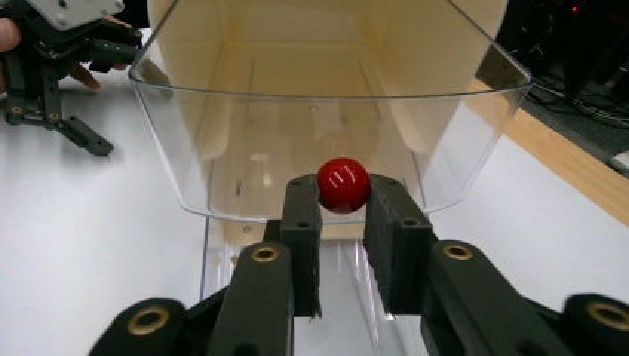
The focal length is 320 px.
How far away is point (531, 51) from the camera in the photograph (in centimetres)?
168.3

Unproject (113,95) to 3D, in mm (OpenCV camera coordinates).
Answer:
(-224, -92, 358)

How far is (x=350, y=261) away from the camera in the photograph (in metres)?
0.244

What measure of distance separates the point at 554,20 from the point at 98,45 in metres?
2.095

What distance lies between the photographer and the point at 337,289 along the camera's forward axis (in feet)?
0.752

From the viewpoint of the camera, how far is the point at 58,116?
264 mm

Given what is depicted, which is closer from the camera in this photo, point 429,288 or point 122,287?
point 429,288

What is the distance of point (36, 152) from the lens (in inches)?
11.61

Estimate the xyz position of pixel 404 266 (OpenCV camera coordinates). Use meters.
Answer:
(0.021, 0.021, 0.075)

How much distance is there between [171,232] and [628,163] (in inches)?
68.81

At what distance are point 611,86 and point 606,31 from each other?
21.21 inches

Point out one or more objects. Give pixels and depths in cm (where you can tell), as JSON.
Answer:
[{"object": "clear drawer", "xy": [327, 125]}, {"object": "small red ball", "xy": [341, 184], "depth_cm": 9.7}]

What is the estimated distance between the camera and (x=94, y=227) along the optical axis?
248 millimetres

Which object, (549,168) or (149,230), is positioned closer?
(149,230)

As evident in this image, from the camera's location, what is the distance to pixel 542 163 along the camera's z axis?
0.332 metres

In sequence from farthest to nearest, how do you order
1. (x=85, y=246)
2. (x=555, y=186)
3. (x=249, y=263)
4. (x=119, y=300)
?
(x=555, y=186) > (x=85, y=246) > (x=119, y=300) > (x=249, y=263)

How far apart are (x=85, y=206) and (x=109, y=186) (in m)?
0.025

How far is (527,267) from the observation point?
0.251m
